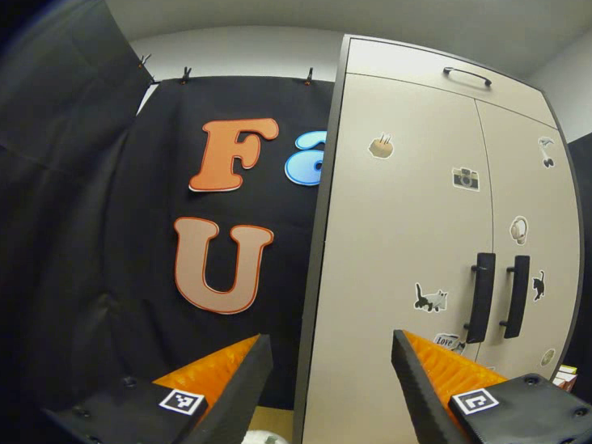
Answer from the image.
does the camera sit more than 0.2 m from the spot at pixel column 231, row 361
No.
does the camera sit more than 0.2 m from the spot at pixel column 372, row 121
Yes.
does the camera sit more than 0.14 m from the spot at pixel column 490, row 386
No.
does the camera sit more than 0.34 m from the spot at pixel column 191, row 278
Yes.
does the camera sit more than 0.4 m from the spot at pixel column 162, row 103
Yes.
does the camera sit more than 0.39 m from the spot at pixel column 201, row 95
Yes.
